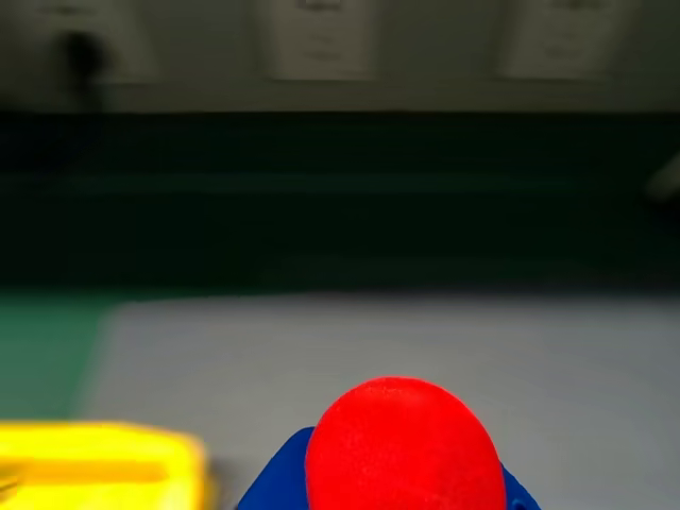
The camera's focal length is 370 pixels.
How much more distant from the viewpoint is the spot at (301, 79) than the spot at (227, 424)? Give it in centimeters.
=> In this image, the spot at (301, 79) is behind the spot at (227, 424) by roughly 14.4 cm.
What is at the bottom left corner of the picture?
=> a yellow bin or tray
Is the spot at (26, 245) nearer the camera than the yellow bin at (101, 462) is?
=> Nope.
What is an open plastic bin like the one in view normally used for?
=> holding or storing things
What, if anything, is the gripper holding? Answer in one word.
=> nothing
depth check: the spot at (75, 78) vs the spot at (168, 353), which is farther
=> Of the two, the spot at (75, 78) and the spot at (168, 353), the farther is the spot at (75, 78).
